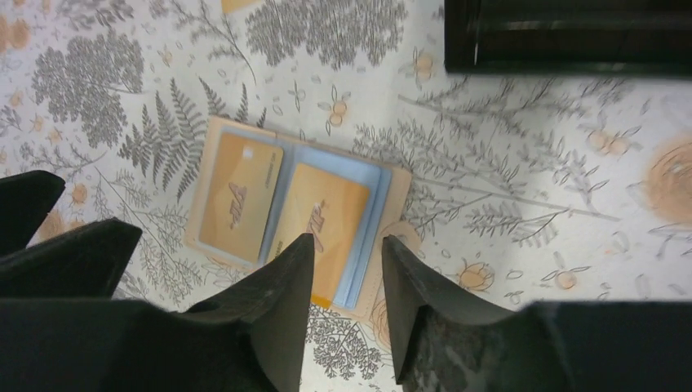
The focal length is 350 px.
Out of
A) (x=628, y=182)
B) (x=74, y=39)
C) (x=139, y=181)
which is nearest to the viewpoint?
(x=628, y=182)

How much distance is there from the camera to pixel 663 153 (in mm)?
176

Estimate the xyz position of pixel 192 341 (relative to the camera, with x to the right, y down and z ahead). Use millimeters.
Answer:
(-20, 18, 45)

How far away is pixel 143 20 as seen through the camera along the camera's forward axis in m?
0.299

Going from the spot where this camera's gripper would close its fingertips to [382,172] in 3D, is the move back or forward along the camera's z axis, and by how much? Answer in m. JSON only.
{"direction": "forward", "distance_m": 0.072}

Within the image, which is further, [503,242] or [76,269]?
[503,242]

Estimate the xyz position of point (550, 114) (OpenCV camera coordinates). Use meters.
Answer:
(0.111, -0.047, 0.193)

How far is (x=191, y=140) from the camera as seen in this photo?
0.283 m

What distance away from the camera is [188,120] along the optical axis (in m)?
0.283

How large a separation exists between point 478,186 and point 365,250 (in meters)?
0.079

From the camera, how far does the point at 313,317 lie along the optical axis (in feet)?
0.811

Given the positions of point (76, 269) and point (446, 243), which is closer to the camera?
point (76, 269)

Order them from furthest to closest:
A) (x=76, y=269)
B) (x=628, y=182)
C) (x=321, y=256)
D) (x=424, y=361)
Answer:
(x=321, y=256), (x=628, y=182), (x=76, y=269), (x=424, y=361)

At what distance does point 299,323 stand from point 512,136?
0.525 ft

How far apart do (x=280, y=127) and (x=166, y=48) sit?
13.2 cm

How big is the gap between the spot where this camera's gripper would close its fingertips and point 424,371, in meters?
0.085

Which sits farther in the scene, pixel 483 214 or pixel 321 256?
pixel 321 256

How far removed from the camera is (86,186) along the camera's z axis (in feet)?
1.078

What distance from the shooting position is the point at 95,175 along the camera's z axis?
32.4 cm

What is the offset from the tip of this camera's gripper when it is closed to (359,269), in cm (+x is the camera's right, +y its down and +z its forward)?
(0.7, 2.7, 7.9)

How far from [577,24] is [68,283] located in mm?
214

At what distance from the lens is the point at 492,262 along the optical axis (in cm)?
20.5

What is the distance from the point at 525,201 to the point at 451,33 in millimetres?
99

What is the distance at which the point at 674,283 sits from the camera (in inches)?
6.91

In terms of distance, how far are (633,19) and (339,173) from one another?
160mm

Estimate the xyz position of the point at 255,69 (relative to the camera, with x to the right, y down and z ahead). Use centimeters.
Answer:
(-6.9, -9.6, 26.0)

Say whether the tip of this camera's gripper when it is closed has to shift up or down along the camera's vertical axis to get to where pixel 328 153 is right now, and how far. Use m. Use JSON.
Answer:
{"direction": "up", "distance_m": 0.049}
